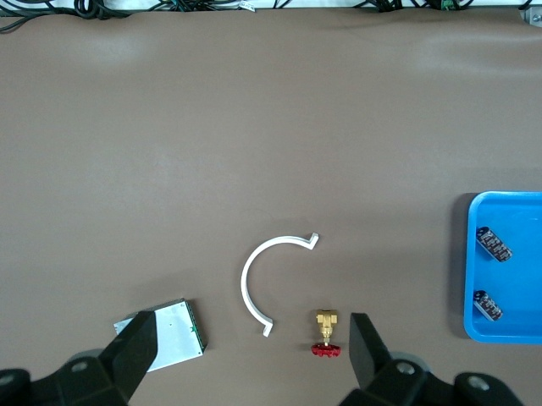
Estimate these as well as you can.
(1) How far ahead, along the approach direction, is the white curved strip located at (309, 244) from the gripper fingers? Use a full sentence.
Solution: The gripper's remaining advance to be level with the white curved strip located at (309, 244) is 15.6 in.
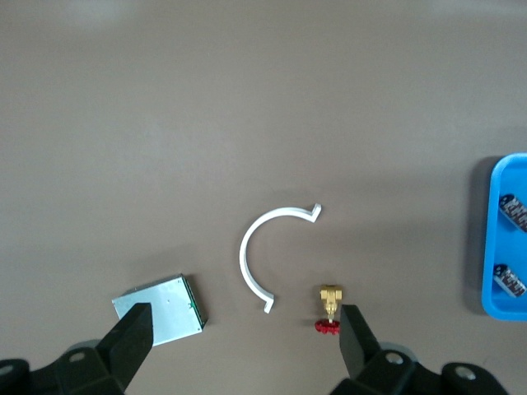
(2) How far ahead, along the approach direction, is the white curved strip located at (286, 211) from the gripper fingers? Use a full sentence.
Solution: The gripper's remaining advance to be level with the white curved strip located at (286, 211) is 13.7 in.
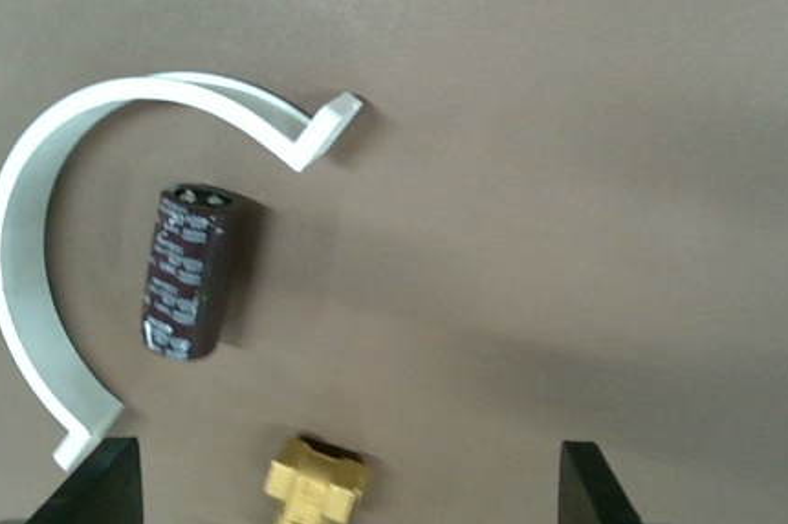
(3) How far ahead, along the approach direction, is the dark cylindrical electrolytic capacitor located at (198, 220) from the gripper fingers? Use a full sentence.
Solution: The gripper's remaining advance to be level with the dark cylindrical electrolytic capacitor located at (198, 220) is 3.4 in.
